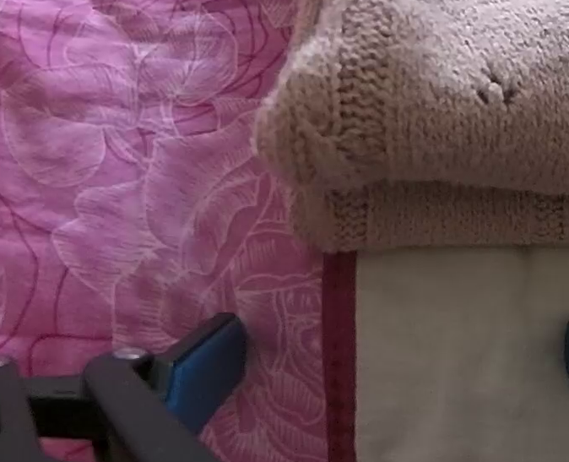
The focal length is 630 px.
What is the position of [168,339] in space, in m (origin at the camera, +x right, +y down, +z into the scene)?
(-0.031, 0.029, 0.163)

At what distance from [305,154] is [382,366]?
0.063 metres

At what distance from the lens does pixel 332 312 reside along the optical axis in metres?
0.161

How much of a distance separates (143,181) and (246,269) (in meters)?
0.043

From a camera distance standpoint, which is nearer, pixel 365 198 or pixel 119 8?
pixel 365 198

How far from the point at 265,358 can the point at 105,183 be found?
7.2 centimetres

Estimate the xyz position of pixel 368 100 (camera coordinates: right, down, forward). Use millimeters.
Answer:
(15, -24, 113)

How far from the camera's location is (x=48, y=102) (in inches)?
7.99

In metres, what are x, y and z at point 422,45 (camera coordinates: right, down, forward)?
(0.026, -0.035, 0.114)

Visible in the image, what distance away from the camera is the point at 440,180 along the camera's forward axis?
12.6cm

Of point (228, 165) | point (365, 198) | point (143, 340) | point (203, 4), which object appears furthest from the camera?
point (203, 4)

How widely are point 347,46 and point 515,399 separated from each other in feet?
0.306

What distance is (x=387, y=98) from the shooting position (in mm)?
113

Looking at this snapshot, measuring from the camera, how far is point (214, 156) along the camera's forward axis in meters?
0.186

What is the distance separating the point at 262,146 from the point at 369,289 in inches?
2.17

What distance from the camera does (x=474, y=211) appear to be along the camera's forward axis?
14.4 cm

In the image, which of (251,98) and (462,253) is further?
(251,98)

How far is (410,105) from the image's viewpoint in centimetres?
11.4

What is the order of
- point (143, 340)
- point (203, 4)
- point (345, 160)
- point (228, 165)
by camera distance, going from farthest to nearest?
point (203, 4) > point (228, 165) > point (143, 340) > point (345, 160)

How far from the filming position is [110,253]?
0.572 ft

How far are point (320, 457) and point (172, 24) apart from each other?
6.00 inches

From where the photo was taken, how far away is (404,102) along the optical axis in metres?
0.114

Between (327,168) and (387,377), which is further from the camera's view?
(387,377)
